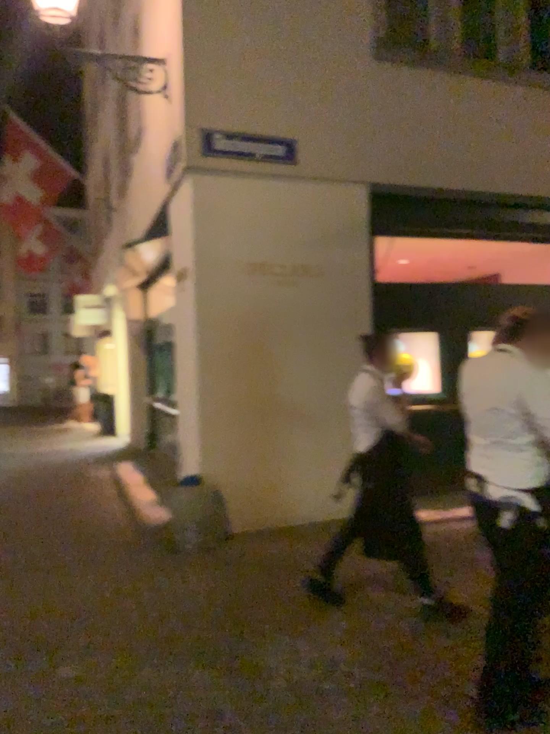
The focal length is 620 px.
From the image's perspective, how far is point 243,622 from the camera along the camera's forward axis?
352cm

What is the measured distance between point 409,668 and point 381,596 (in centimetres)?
86

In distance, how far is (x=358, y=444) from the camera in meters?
3.58

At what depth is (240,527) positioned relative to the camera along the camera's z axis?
4902mm

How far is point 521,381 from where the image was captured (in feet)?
7.97

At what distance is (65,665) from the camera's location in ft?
10.1

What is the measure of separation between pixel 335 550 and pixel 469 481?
1.58 meters

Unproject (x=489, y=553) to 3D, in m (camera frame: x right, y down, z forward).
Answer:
(0.88, 0.79, 2.54)

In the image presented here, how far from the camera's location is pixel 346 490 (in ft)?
12.3

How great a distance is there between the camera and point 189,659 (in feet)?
10.2

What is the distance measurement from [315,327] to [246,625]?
70.6 inches

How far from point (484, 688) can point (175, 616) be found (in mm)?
1738

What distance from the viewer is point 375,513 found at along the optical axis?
375 cm

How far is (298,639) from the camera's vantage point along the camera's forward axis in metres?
3.31

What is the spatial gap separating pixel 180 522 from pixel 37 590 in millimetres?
1130

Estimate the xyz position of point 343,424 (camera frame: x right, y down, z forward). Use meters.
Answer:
(0.42, 0.39, 3.69)

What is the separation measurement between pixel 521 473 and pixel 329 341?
1598 millimetres

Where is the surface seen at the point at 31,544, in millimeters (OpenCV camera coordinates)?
(-1842, 1411, 4719)
